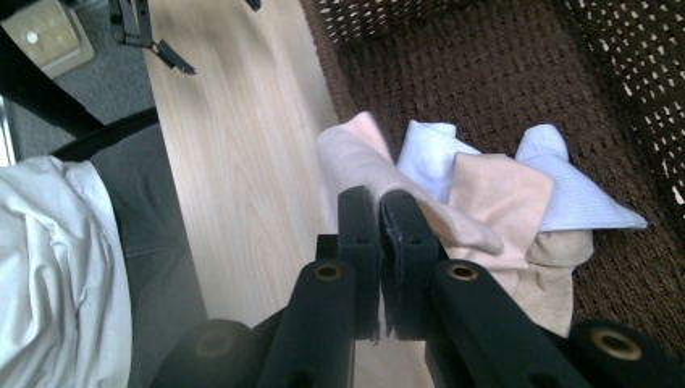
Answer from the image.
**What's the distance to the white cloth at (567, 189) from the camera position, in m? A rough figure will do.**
Roughly 0.29 m.

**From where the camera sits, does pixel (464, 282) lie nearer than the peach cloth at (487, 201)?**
Yes

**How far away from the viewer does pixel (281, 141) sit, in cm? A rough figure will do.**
It's roughly 37 cm from the lens.

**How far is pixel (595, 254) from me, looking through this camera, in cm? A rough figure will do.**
31 cm, roughly.

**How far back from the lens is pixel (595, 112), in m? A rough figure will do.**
Somewhere near 0.33 m.

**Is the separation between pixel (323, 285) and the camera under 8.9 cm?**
Yes

